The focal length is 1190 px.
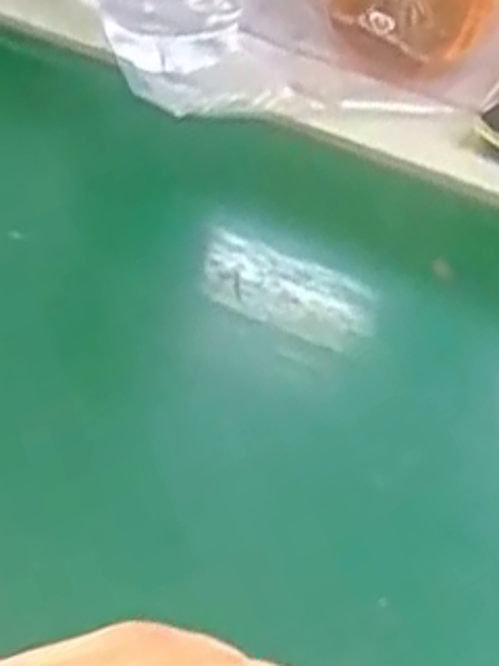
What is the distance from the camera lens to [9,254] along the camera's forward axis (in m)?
0.566

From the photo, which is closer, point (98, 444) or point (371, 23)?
point (371, 23)

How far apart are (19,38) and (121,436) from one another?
0.674ft

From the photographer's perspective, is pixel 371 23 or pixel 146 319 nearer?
pixel 371 23

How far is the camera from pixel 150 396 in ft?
1.983

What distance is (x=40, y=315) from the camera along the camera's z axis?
58.1 centimetres

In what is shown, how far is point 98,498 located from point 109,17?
0.795ft

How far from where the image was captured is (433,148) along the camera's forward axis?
528 millimetres

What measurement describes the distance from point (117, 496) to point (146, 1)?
0.820 ft

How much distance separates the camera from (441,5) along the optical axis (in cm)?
52.1

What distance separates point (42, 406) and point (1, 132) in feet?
0.475

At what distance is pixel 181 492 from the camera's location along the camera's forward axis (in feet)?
2.040

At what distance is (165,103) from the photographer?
511 millimetres

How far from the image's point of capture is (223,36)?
1.809 ft

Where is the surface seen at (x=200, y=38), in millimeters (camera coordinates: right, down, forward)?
(-23, -136, 542)

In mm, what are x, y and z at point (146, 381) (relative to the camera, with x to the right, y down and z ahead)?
(-52, 24, 602)

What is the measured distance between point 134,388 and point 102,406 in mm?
19

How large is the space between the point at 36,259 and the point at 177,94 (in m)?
0.113

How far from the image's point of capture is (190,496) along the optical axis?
623mm

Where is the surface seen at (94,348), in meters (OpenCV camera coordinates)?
(-0.077, 0.008, 0.591)

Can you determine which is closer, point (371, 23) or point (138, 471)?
point (371, 23)
